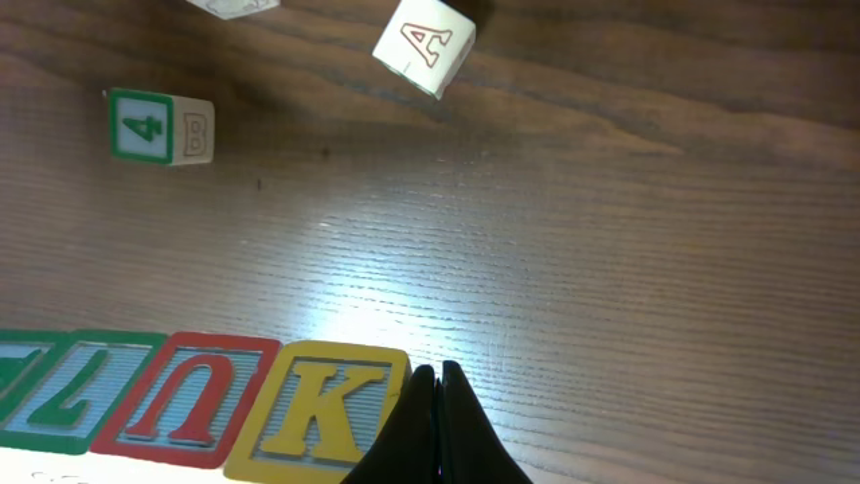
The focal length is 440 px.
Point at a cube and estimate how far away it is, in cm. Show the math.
Location: (163, 125)
Edges: (156, 163), (165, 94)
Apparent size = √((165 - 156)² + (163 - 94)²) = 70 px
Actual size ≈ 3.0 cm
Depth = focal length × actual size / apparent size = 440 × 3.0 / 70 = 18.9 cm
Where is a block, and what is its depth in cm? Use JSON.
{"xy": [425, 45], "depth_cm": 16.7}
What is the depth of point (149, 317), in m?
0.24
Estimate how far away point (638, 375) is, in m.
0.22
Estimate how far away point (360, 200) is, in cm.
21.3
